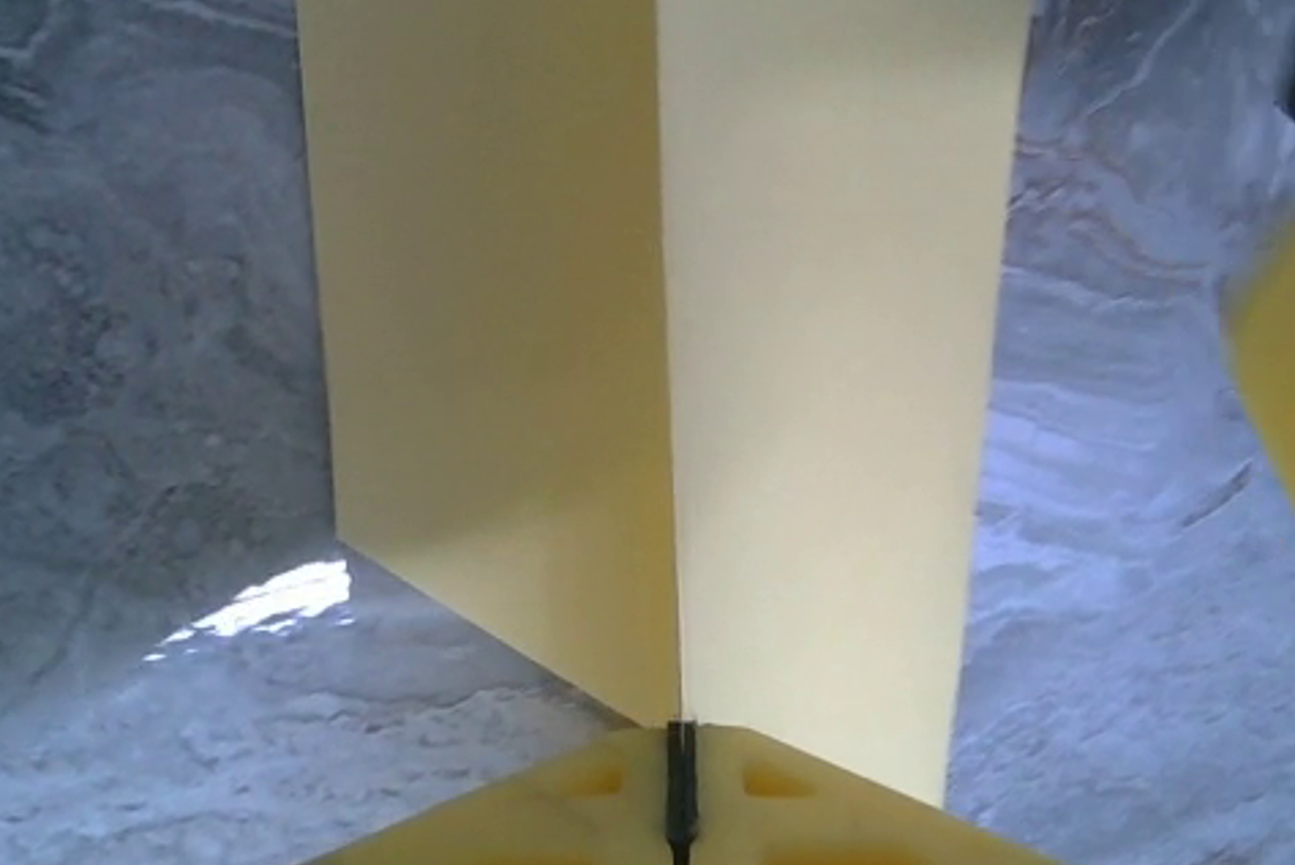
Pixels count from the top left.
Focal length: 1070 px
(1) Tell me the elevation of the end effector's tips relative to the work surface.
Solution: 3.6 cm.
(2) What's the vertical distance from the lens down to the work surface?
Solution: 9.6 cm.
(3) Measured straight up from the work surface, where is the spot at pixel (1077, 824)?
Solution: 0.0 cm.
